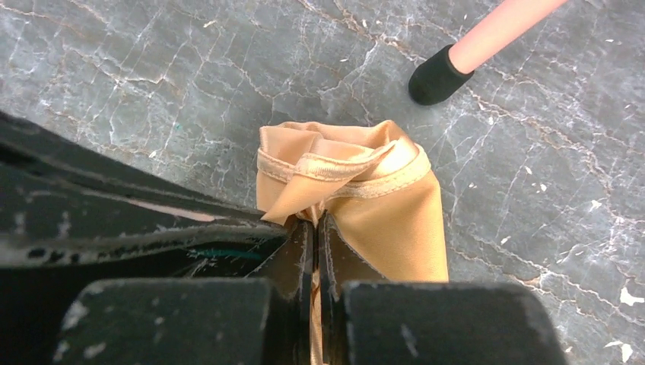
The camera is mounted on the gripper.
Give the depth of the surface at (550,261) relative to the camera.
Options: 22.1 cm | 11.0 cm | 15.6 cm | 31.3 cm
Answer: 15.6 cm
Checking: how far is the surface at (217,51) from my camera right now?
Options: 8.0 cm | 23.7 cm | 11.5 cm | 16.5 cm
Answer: 16.5 cm
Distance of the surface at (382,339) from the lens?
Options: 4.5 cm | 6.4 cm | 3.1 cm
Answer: 3.1 cm
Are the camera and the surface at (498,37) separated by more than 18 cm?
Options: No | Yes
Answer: No
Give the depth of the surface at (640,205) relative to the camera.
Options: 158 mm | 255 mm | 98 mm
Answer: 158 mm
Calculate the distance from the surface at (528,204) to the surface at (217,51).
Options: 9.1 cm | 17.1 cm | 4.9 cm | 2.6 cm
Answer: 17.1 cm
